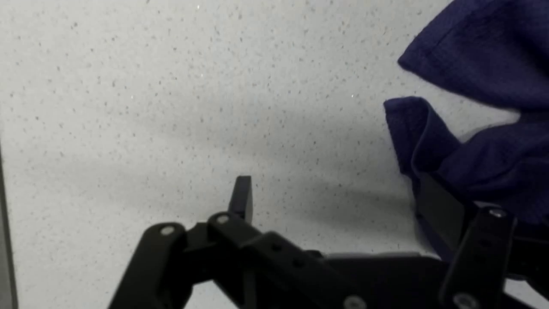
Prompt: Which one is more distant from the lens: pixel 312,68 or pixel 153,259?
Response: pixel 312,68

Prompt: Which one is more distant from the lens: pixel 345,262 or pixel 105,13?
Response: pixel 105,13

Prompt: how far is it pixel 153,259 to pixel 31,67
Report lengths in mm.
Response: 268

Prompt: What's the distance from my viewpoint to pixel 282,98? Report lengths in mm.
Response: 268

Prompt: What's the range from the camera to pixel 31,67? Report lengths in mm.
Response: 270

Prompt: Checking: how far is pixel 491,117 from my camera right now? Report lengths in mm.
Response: 264

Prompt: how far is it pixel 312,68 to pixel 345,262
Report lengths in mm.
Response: 193

